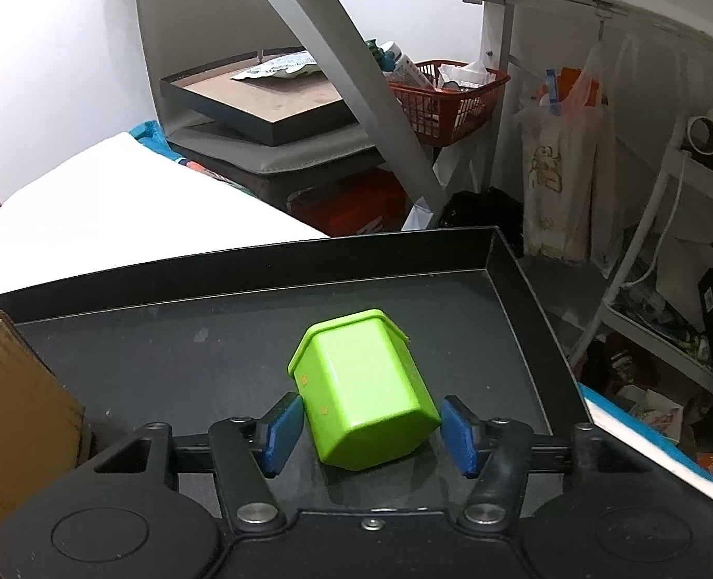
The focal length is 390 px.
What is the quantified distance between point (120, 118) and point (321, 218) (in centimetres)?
123.8

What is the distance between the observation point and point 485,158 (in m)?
0.635

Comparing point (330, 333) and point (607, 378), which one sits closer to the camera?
point (330, 333)

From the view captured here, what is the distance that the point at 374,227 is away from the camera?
2.228 ft

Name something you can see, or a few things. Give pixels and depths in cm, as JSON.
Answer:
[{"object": "green cup", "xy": [361, 391], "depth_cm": 12.1}, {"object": "black tray", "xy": [510, 272], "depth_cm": 20.9}]

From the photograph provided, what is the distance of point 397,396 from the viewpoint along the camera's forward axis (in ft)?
0.390

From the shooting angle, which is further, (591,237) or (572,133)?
(591,237)

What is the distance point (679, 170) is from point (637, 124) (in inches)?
8.23

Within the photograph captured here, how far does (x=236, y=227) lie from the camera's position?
0.971ft

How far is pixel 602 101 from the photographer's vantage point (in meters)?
0.347

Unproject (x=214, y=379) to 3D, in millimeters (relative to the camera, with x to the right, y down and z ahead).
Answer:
(-76, 47, 194)

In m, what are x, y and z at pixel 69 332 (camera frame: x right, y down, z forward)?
(-0.204, 0.027, 0.220)

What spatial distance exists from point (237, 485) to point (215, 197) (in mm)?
314

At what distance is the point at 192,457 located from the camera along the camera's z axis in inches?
3.31

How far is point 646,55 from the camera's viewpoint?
368mm

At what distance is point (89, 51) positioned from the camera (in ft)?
3.212

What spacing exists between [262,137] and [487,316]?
38.2 centimetres

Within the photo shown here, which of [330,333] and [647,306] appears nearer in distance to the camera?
[330,333]
